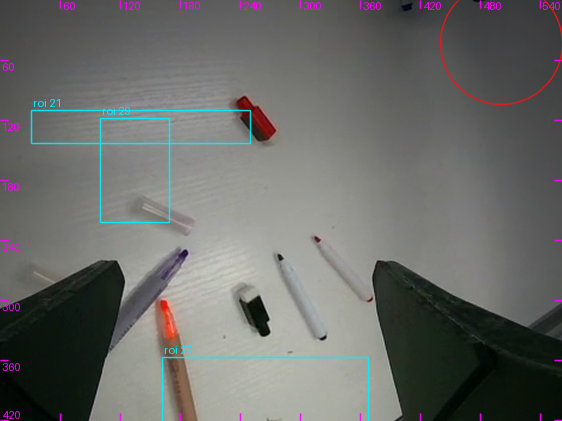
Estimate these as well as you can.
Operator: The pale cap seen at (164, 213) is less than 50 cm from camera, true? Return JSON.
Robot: {"result": true}
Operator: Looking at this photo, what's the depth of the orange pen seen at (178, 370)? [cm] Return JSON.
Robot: {"result_cm": 31.1}
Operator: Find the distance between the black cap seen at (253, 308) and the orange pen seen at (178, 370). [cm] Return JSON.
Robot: {"result_cm": 6.8}
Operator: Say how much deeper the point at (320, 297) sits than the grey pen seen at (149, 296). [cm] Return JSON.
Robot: {"result_cm": 9.2}
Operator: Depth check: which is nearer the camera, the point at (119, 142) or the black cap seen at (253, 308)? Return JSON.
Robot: {"result": "point at (119, 142)"}
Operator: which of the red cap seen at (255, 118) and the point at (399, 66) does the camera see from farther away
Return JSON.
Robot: {"result": "point at (399, 66)"}
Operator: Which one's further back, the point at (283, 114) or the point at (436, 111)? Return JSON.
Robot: {"result": "point at (436, 111)"}
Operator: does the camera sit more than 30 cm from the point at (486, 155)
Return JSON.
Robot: {"result": true}
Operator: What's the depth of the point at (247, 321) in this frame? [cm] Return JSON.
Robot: {"result_cm": 34.8}
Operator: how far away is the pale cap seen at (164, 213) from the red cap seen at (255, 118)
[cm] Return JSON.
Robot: {"result_cm": 9.2}
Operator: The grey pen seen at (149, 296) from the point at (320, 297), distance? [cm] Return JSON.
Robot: {"result_cm": 15.1}
